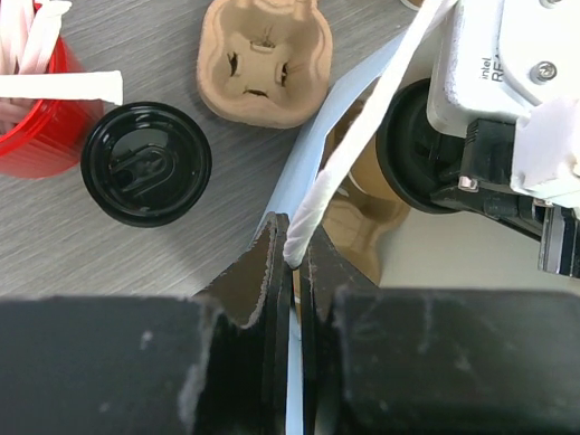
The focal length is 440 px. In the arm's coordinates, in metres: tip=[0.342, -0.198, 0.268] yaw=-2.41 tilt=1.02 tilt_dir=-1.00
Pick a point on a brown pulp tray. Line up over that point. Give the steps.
Brown pulp tray: pixel (265, 43)
Spot straight below the gripper: (222, 222)
Offset right in the image ≈ 0.031 m
Offset up in the image ≈ 0.156 m
Image right, in the arm's axes = (cos(yaw), sin(yaw)) = (cos(-2.41), sin(-2.41)) = (-0.744, -0.668)
Image up, in the arm's axes = (-sin(yaw), cos(yaw)) = (0.668, -0.744)
Move = offset right * image right + offset up * image up = 0.031 * (-0.744, -0.668) + 0.156 * (0.668, -0.744) = (0.081, -0.137) m
Target = tip + move = (0.342, -0.198) + (0.081, -0.137) = (0.423, -0.335) m
Distance to move = sqrt(0.081^2 + (-0.137)^2) = 0.159 m
Lined up before the move (within 0.02 m)? 0.159 >= 0.02, so no
